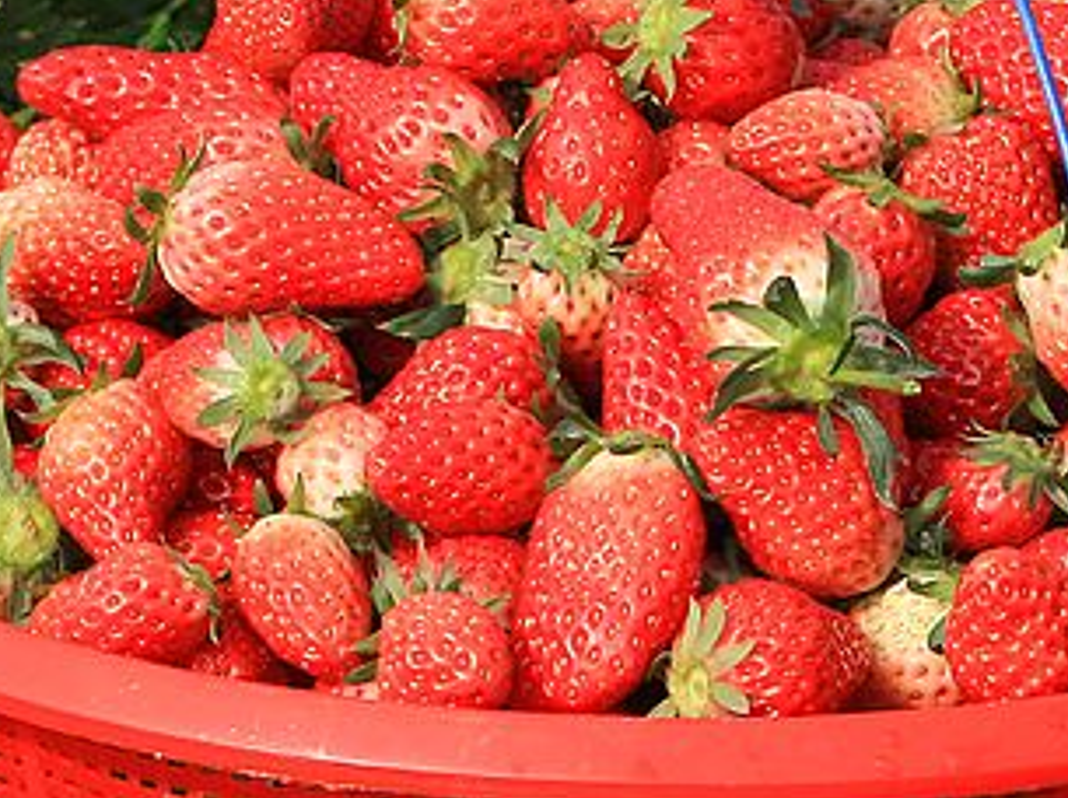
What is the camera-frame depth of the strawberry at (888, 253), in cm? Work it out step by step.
Edge pixels: (837, 180), (925, 305)
Real span across the view ~ 10.4 cm
Apparent span = sqrt((925 - 837)**2 + (305 - 180)**2) = 153 px
Focal length ~ 3630 px
Depth = focal length * real span / apparent span = 3630 * 10.4 / 153 = 246.7 cm
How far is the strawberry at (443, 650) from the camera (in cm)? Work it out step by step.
Edge pixels: (373, 659), (515, 659)
Real span across the view ~ 9.0 cm
Apparent span = 515 - 373 = 142 px
Depth = focal length * real span / apparent span = 3630 * 9.0 / 142 = 230.1 cm
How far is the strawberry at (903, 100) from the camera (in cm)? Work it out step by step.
Edge pixels: (829, 86), (965, 87)
Real span across the view ~ 9.8 cm
Apparent span = sqrt((965 - 829)**2 + (87 - 86)**2) = 136 px
Depth = focal length * real span / apparent span = 3630 * 9.8 / 136 = 261.6 cm
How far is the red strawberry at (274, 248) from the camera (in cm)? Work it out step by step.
Edge pixels: (155, 250), (420, 243)
Real span across the view ~ 18.1 cm
Apparent span = sqrt((420 - 155)**2 + (250 - 243)**2) = 265 px
Depth = focal length * real span / apparent span = 3630 * 18.1 / 265 = 247.9 cm
